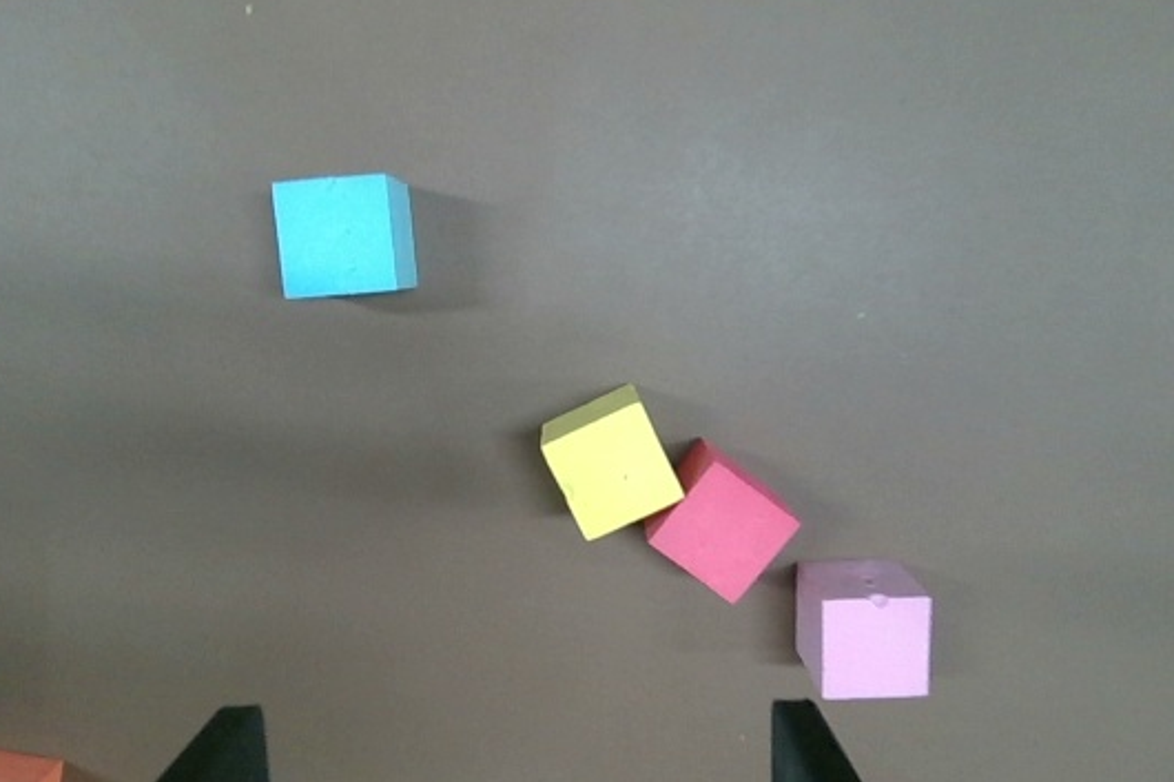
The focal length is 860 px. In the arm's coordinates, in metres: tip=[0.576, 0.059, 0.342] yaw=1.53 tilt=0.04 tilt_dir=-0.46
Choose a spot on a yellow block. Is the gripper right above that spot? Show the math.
Yellow block: pixel (605, 457)
Going straight down, the gripper lands at: (562, 424)
Error right in the picture ≈ 0.024 m
Error up in the picture ≈ -0.014 m
Picture right, in the arm's axes = (cos(yaw), sin(yaw)) = (cos(1.53), sin(1.53)) = (0.041, 0.999)
Picture up, in the arm's axes = (-sin(yaw), cos(yaw)) = (-0.999, 0.041)
Move = error right × picture right + error up × picture up = 0.024 × (0.041, 0.999) + (-0.014) × (-0.999, 0.041) = (0.015, 0.023) m
Target = tip + move = (0.576, 0.059) + (0.015, 0.023) = (0.591, 0.082) m
Length of the move = √(0.015² + 0.023²) = 0.027 m
Lined up (within 0.02 m)? 0.027 ≥ 0.02, so no
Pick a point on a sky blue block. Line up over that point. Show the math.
Sky blue block: pixel (344, 224)
Going straight down, the gripper lands at: (562, 424)
Error right in the picture ≈ -0.109 m
Error up in the picture ≈ 0.107 m
Picture right, in the arm's axes = (cos(yaw), sin(yaw)) = (cos(1.53), sin(1.53)) = (0.041, 0.999)
Picture up, in the arm's axes = (-sin(yaw), cos(yaw)) = (-0.999, 0.041)
Move = error right × picture right + error up × picture up = -0.109 × (0.041, 0.999) + 0.107 × (-0.999, 0.041) = (-0.111, -0.105) m
Target = tip + move = (0.576, 0.059) + (-0.111, -0.105) = (0.465, -0.046) m
Length of the move = √((-0.111)² + (-0.105)²) = 0.153 m
Already lined up (within 0.02 m)? 0.153 ≥ 0.02, so no
